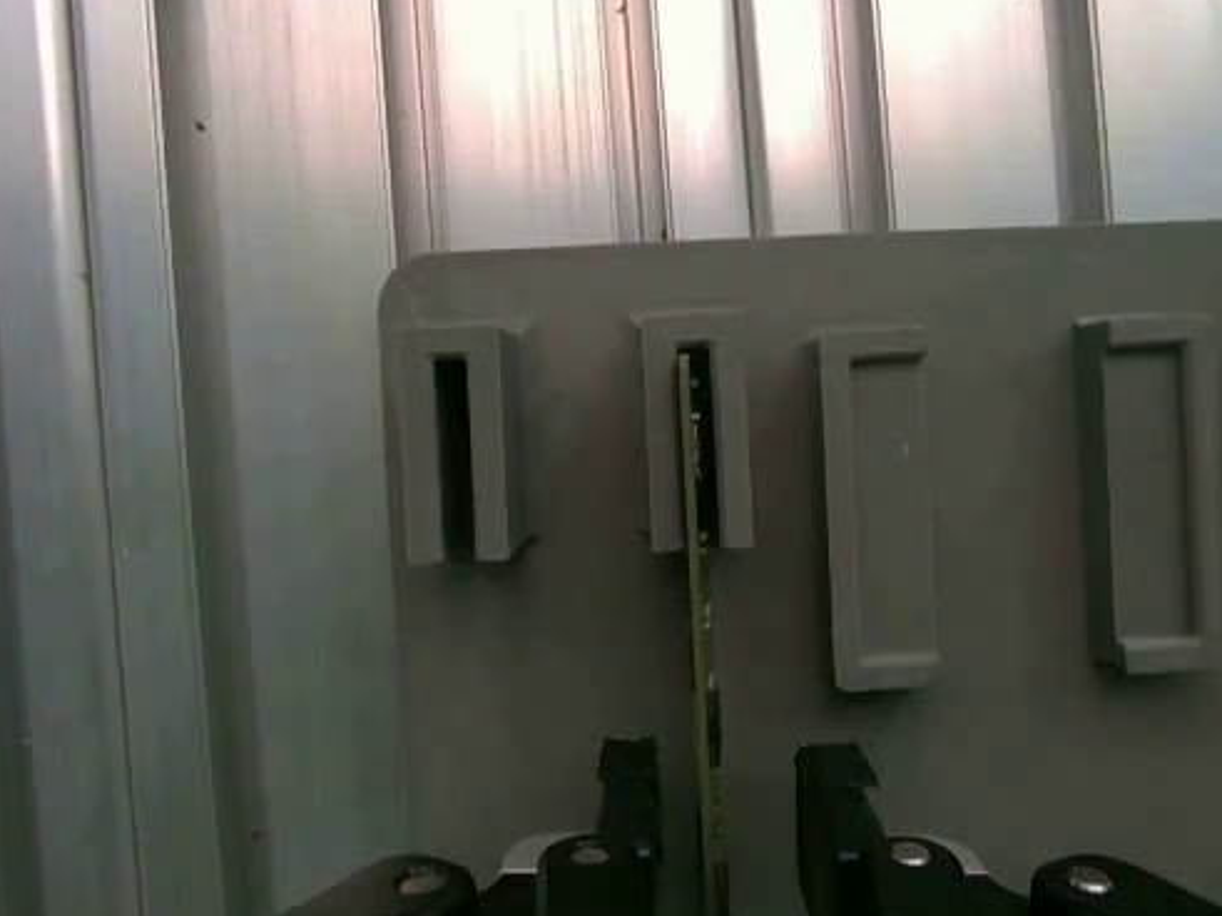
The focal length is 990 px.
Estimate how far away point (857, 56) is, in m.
0.18
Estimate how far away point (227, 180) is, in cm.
17.5
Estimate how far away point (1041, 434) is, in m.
0.17
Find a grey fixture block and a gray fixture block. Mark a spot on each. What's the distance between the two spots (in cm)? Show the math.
Grey fixture block: at (456, 374), depth ≈ 14.9 cm
Gray fixture block: at (1143, 364), depth ≈ 16.1 cm
Difference across the image ≈ 11.0 cm
Depth difference = 16.1 − 14.9 = 1.2 cm
Total distance = √(difference across the image² + depth difference²) = √(11.0² + 1.2²) = 11.1 cm
